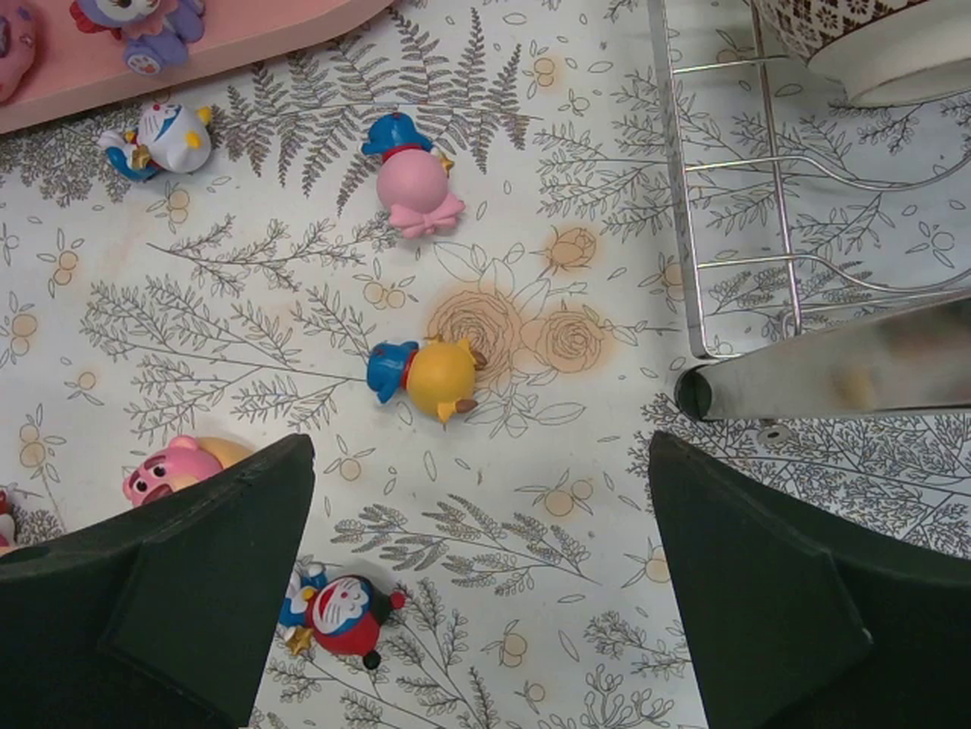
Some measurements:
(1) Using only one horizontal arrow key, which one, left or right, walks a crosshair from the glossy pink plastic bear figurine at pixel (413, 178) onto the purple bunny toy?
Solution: Left.
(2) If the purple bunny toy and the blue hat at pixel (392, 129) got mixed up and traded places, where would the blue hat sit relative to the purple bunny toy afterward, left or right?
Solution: Left.
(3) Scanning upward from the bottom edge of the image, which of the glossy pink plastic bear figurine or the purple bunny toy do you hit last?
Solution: The purple bunny toy.
